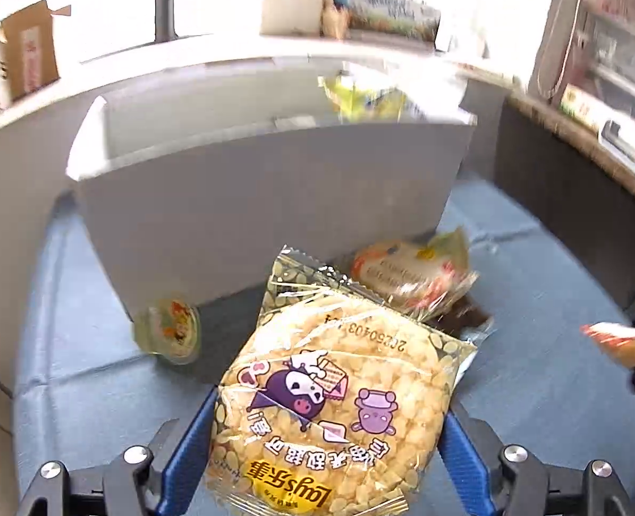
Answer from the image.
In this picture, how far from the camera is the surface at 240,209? ~198 mm.
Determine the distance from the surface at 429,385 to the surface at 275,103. ~359 mm.
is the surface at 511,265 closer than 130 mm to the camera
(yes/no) No.
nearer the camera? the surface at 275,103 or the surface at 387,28 The surface at 275,103.
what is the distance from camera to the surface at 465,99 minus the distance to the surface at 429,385 ~457 mm.
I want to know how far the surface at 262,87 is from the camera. ~339 mm.
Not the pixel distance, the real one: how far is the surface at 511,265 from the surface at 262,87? ~334 mm.
